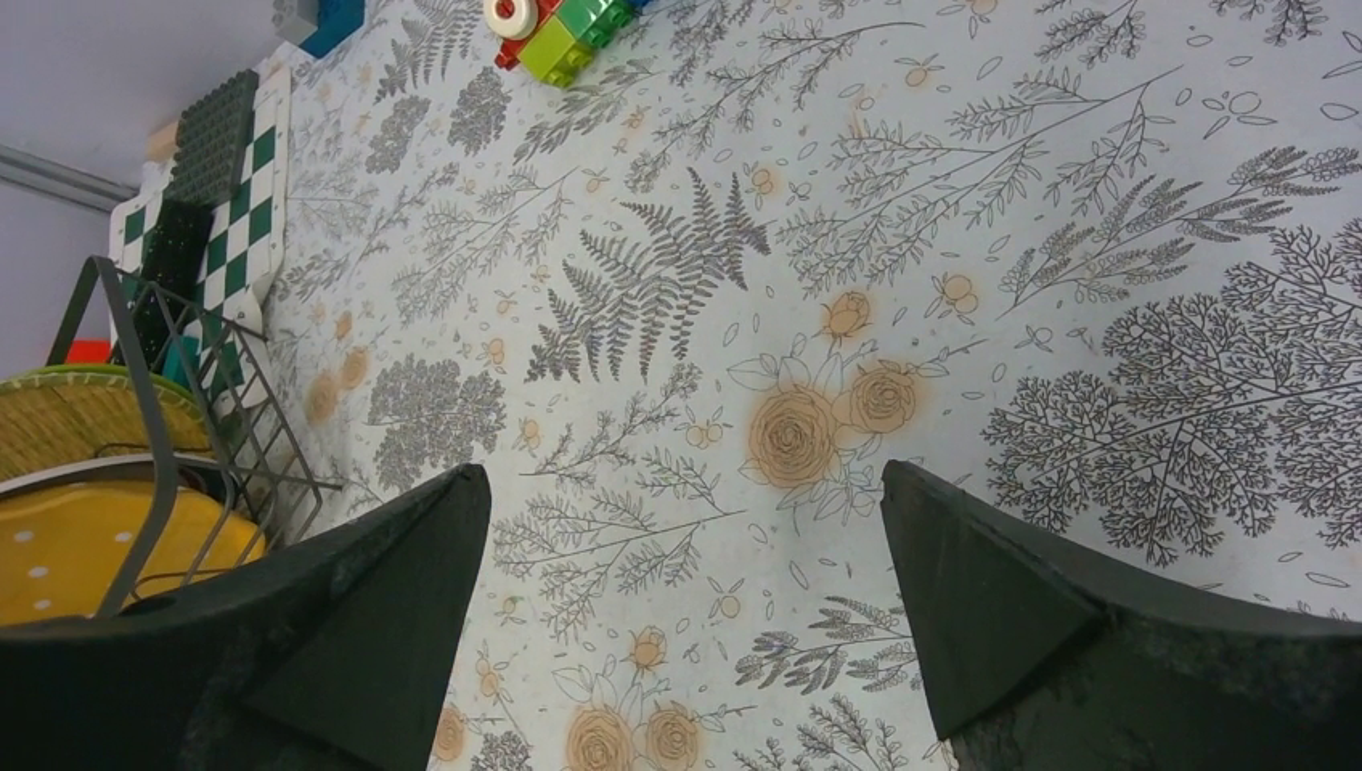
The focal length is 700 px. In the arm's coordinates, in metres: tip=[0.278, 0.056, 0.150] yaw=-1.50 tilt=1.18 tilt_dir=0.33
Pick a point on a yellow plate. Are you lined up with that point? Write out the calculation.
Yellow plate: pixel (73, 522)
Spot straight below the gripper: (890, 513)
Gap right in the picture ~ -0.406 m
Gap up in the picture ~ 0.005 m
Picture right, in the arm's axes = (cos(yaw), sin(yaw)) = (cos(-1.50), sin(-1.50)) = (0.071, -0.997)
Picture up, in the arm's axes = (-sin(yaw), cos(yaw)) = (0.997, 0.071)
Move = gap right * picture right + gap up * picture up = -0.406 * (0.071, -0.997) + 0.005 * (0.997, 0.071) = (-0.024, 0.405) m
Target = tip + move = (0.278, 0.056) + (-0.024, 0.405) = (0.254, 0.461) m
Length of the move = sqrt((-0.024)**2 + 0.405**2) = 0.406 m
Lined up (within 0.02 m)? 0.406 >= 0.02, so no
